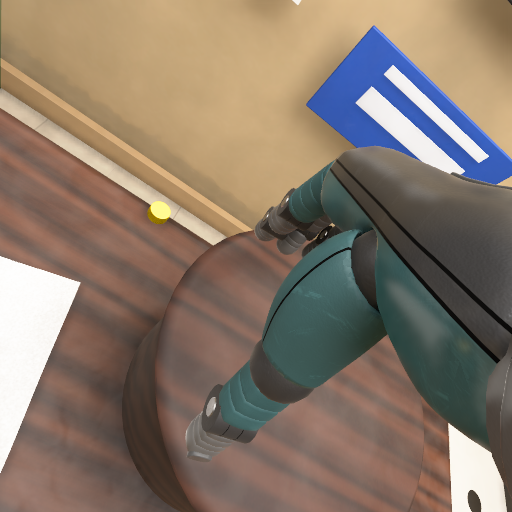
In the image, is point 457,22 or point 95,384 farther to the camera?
point 457,22

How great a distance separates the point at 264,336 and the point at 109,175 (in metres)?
1.504

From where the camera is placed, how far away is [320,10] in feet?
3.251

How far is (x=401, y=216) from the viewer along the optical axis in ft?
0.261

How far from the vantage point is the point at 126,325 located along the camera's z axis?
0.441m

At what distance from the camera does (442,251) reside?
0.066 metres

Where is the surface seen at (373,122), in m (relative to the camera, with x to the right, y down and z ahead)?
(0.335, -0.380, 1.039)

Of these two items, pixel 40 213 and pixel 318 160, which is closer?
pixel 40 213

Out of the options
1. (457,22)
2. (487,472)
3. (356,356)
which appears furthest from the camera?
(487,472)

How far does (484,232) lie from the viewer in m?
0.062

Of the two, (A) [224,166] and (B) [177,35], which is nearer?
(B) [177,35]

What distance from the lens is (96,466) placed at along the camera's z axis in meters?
0.366

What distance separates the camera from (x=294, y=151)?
1342 mm

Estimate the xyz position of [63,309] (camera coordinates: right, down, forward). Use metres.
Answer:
(-0.215, 0.060, 0.407)

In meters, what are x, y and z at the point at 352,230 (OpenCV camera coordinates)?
(0.026, -0.007, 0.097)

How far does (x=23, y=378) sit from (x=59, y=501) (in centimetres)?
11.9

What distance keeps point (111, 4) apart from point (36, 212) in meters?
1.026

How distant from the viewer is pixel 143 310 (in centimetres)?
46.0

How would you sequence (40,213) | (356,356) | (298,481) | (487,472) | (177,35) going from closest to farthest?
(356,356) → (298,481) → (40,213) → (177,35) → (487,472)

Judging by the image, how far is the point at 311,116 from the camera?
1.223 m

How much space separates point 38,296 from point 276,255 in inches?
10.49

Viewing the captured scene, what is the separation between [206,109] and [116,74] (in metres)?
0.348

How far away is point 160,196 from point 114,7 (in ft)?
2.170
